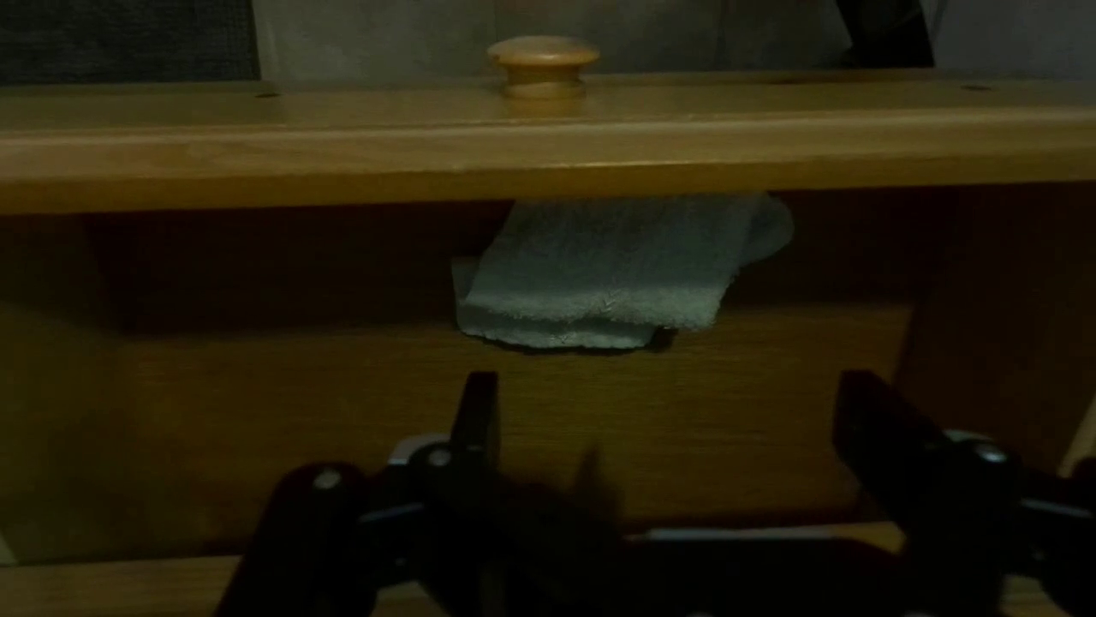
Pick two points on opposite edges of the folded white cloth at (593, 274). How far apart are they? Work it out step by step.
Real size: about 15.0 cm
Endpoints: (453, 280), (742, 268)
Size in pixels = sqrt((742 - 453)^2 + (280 - 268)^2) = 289 px
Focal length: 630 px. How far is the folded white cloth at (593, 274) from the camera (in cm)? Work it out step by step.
Depth = focal length * real size / size in pixels = 630 * 15.0 / 289 = 32.7 cm
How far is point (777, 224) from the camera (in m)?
0.339
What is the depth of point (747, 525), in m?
0.454
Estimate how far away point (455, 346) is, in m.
0.375
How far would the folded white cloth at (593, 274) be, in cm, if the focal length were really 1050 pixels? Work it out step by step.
Depth = focal length * real size / size in pixels = 1050 * 15.0 / 289 = 54.5 cm
